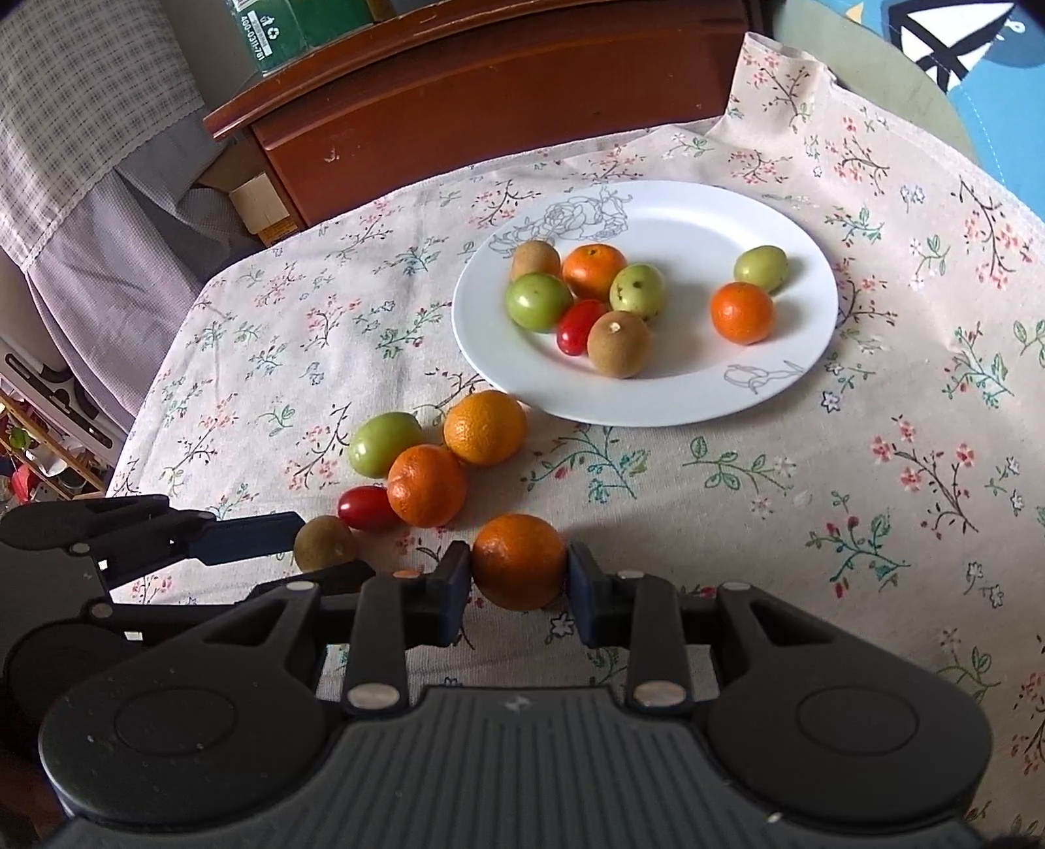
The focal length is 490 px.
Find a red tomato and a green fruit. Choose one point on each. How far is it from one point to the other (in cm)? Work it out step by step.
Red tomato: pixel (368, 507), depth ≈ 19.4 cm
Green fruit: pixel (385, 443), depth ≈ 20.4 cm
Difference across the image ≈ 2.7 cm
Depth difference = 20.4 - 19.4 = 1.0 cm
Distance = sqrt(difference across the image^2 + depth difference^2) = sqrt(2.7^2 + 1.0^2) = 2.9 cm
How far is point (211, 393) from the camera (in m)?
0.306
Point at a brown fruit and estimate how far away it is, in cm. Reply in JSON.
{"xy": [324, 543], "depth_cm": 17.9}
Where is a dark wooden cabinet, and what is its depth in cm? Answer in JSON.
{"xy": [496, 98], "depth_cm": 31.8}
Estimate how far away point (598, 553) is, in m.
0.172
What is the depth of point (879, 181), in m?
0.197
